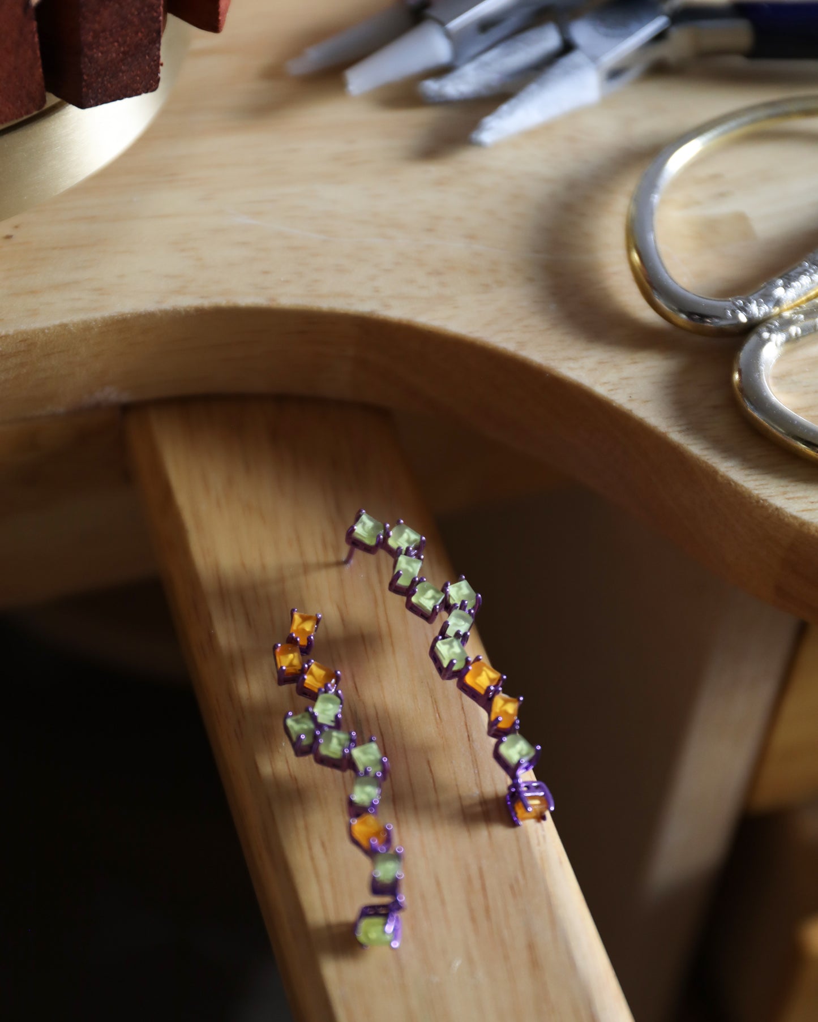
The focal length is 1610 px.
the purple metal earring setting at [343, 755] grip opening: 1 cm
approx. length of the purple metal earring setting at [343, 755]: 4 cm
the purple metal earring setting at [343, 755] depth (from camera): 18 cm
